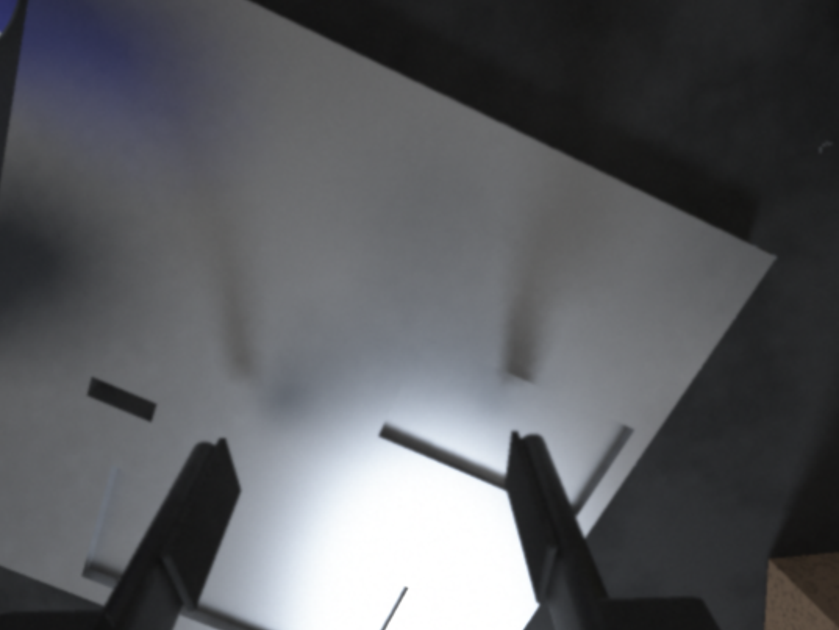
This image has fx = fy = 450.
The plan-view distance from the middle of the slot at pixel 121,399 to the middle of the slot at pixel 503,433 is 12 centimeters.
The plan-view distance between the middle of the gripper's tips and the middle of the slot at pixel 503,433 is 4 centimeters.
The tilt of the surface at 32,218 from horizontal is 0°.
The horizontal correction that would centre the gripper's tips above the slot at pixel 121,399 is 8 centimeters.
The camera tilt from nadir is 11°.
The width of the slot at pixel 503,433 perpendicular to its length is 4 centimeters.
